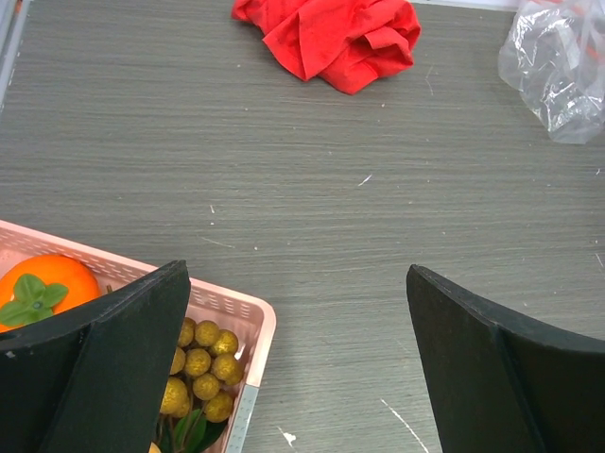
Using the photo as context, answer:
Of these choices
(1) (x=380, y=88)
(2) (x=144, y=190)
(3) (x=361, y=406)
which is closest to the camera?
(3) (x=361, y=406)

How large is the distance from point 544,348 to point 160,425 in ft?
1.03

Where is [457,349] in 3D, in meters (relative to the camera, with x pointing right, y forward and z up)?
(0.042, 0.101, -0.033)

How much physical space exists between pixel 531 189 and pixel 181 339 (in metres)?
0.47

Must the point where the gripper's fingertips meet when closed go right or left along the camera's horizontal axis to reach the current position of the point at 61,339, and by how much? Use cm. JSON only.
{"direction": "left", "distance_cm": 4.4}

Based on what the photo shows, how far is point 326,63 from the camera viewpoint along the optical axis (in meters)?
0.47

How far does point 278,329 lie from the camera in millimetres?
377

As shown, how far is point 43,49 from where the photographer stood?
1.516 feet

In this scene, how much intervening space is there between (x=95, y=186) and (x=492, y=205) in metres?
0.48

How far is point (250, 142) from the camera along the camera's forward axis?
45.3 cm

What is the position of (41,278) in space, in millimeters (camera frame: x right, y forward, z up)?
(-217, 303, -42)

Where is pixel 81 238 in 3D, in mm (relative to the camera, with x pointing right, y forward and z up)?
(-231, 383, -11)

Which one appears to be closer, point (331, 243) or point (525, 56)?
point (331, 243)

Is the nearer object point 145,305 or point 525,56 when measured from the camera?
point 145,305

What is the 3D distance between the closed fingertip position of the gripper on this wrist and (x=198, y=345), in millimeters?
205

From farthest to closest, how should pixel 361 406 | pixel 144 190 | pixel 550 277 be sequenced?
pixel 550 277 > pixel 144 190 > pixel 361 406

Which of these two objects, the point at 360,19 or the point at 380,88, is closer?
the point at 360,19

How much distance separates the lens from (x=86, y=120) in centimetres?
43.4

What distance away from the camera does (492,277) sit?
17.02 inches

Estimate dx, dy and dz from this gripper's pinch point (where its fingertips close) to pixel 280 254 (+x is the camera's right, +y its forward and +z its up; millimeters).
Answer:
(-22, 258, -12)

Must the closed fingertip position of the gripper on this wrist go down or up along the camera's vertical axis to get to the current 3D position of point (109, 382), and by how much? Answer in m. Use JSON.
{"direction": "down", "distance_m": 0.020}

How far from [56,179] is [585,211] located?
65.3cm

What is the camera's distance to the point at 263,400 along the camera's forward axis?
352 millimetres

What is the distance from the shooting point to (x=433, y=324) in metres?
0.12

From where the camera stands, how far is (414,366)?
38.3cm

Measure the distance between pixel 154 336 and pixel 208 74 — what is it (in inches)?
17.53

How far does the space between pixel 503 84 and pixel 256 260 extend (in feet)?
1.50
